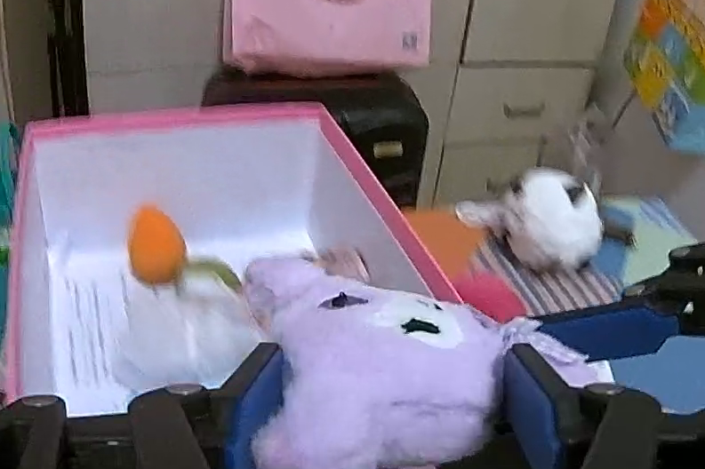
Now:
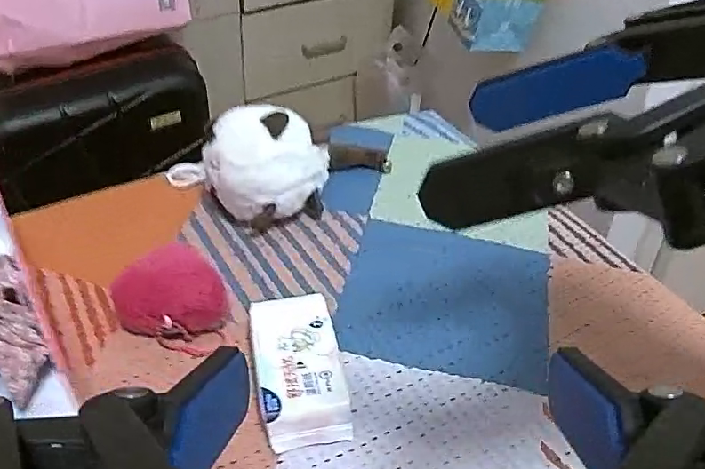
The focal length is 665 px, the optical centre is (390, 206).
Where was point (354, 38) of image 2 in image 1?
[551, 107]
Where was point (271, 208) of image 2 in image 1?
[556, 260]
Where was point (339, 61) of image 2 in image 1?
[533, 126]
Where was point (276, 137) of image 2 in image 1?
[573, 204]
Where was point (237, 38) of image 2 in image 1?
[451, 85]
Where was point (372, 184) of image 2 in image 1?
[621, 255]
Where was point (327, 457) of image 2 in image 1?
hidden
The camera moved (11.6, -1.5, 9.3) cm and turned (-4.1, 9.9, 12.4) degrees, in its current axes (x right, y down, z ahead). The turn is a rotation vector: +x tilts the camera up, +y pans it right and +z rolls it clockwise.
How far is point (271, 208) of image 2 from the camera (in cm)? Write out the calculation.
Same point in image 1: (556, 260)
Lens distortion: small
Corrected for the turn = (556, 260) rotated by (4.1, -9.9, -12.4) degrees = (441, 188)
Parallax in x = 441 - 271 = 170 px
Pixels from centre = 441 - 390 = 51 px
Depth = (focal length · move right - pixels from centre · move ahead) / parallax = (665 · 11.6 - 51 · 9.3) / 170 = (7714 - 474.3) / 170 = 7239.7 / 170 = 42.6 cm
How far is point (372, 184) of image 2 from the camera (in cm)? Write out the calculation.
Same point in image 1: (621, 255)
Lens distortion: too large to triangulate
Depth ≈ 48.7 cm
